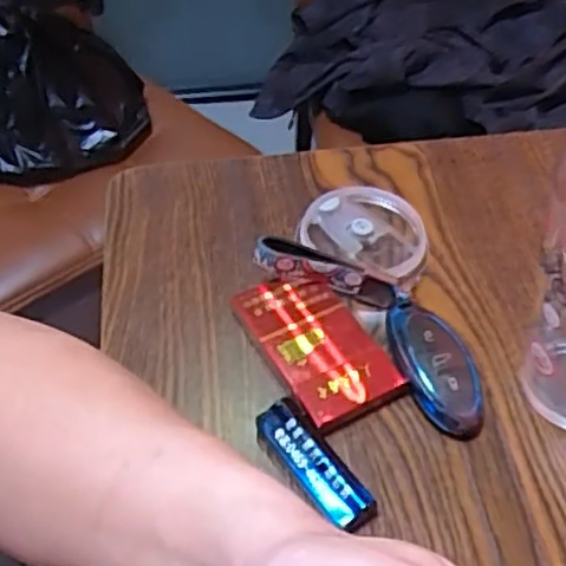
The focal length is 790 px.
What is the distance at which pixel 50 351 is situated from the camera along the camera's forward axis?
388mm

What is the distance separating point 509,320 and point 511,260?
4.6cm

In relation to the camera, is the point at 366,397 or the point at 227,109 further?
the point at 227,109

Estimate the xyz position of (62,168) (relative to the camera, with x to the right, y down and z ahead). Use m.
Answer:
(-0.284, -0.148, 1.026)

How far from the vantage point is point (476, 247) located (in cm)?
51.2

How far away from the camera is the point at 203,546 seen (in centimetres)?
29.9

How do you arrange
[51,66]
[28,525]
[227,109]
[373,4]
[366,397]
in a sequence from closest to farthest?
[28,525]
[366,397]
[51,66]
[373,4]
[227,109]

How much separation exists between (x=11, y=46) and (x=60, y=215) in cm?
21.8

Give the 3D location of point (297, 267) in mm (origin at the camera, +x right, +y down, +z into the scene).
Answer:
(9, -9, 470)

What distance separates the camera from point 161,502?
0.317 meters

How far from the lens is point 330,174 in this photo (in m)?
0.570

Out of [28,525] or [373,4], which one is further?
[373,4]

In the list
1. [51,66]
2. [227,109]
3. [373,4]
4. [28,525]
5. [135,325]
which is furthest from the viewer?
[227,109]

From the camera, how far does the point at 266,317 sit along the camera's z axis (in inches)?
18.12

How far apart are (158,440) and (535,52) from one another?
0.981 meters

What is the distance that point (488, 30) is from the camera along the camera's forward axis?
114.8 centimetres

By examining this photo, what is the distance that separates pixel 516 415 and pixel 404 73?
0.730 meters

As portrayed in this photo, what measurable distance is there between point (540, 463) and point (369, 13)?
3.000ft

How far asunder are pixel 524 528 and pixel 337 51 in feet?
2.851

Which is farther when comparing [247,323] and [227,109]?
[227,109]

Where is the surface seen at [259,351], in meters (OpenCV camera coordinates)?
(-0.013, 0.038, 0.453)

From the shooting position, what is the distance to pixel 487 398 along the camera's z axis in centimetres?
43.7

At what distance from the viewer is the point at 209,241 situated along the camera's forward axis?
512 millimetres
